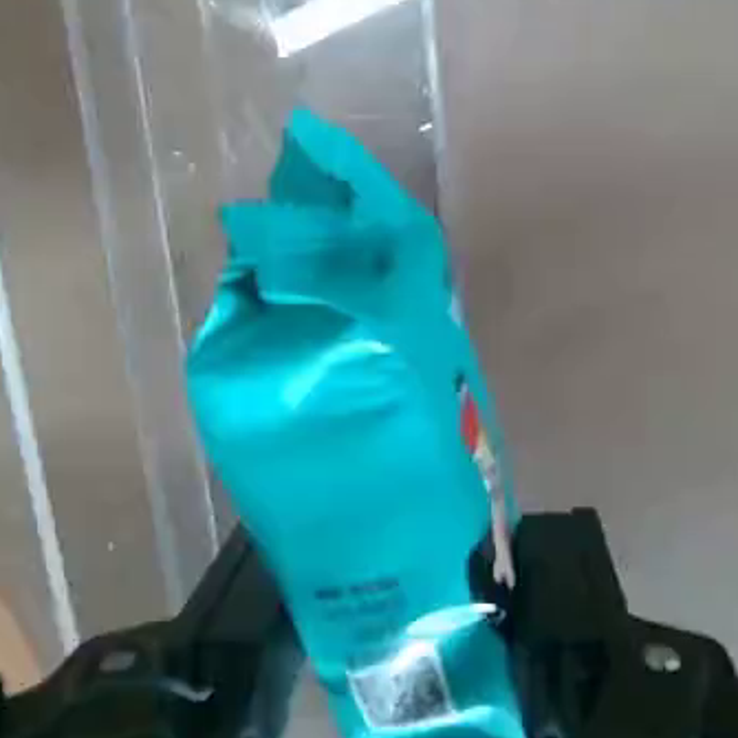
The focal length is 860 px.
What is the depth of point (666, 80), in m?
0.21
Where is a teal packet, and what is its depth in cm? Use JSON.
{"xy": [340, 395], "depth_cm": 9.7}
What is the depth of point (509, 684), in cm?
11.5
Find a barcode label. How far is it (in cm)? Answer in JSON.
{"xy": [397, 692], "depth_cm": 11.2}
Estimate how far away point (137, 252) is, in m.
0.21
